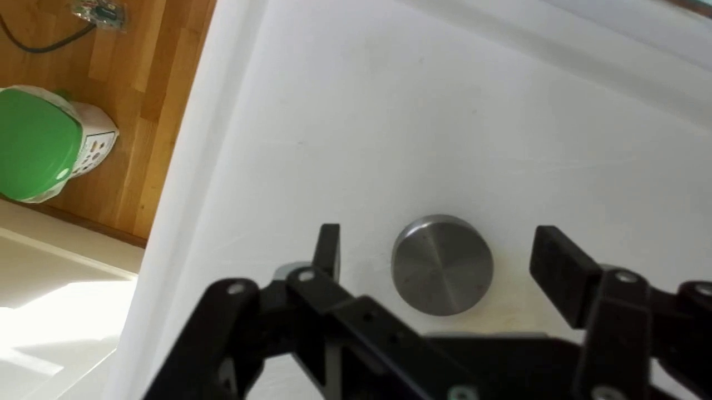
1. What's the depth to the surface at (x=241, y=300), in cm? Leave out the unit.
10.5
2. What's the depth to the round grey metal cap at pixel (x=443, y=266), in cm? Leave out the unit.
17.9
3. What's the depth to the surface at (x=105, y=269), in cm? Leave out the unit.
109.7
4. What's the depth to the surface at (x=495, y=192), in cm? Leave out the unit.
18.4
5. What's the depth to the surface at (x=562, y=52), in cm? Leave out the unit.
17.1
6. What's the depth to the surface at (x=6, y=191), in cm? Leave out the unit.
102.3
7. For this image, determine the depth of the surface at (x=290, y=376). Measure in cm. Leave out the unit.
21.1
8. distance camera the surface at (x=660, y=210)
Measure in cm. Leave out the unit.
18.1
